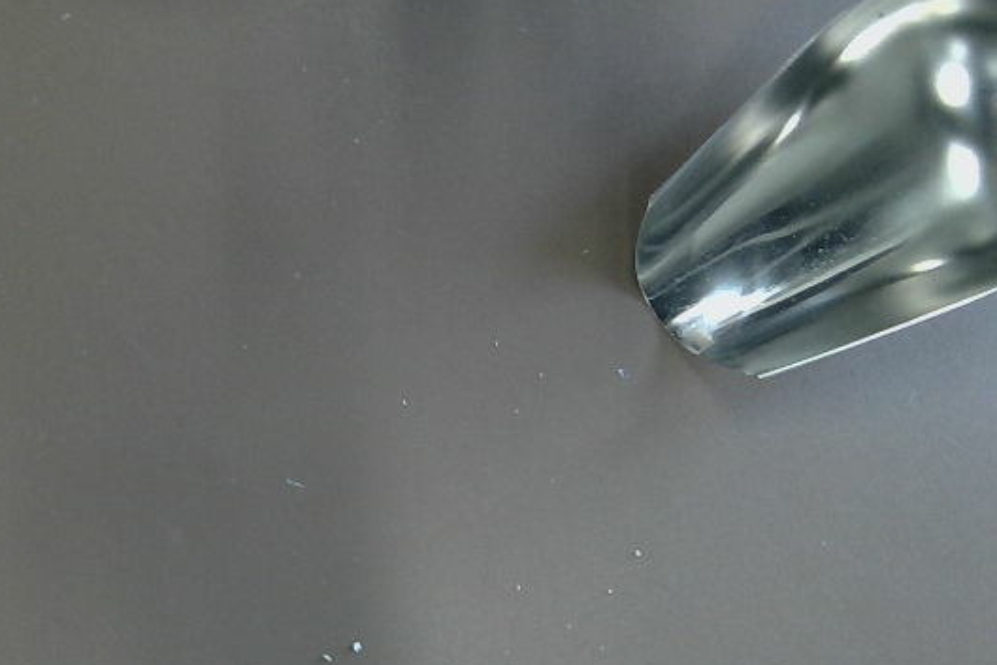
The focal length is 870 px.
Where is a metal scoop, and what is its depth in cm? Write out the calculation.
Pixel: (879, 189)
Endpoints: (813, 41), (924, 319)
Size in pixels = √((924 - 813)² + (319 - 41)²) = 299 px
True size ≈ 9.6 cm
Depth = focal length · true size / size in pixels = 870 · 9.6 / 299 = 27.9 cm
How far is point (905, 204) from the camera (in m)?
0.278
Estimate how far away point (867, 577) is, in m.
0.307
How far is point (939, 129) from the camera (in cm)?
27.5
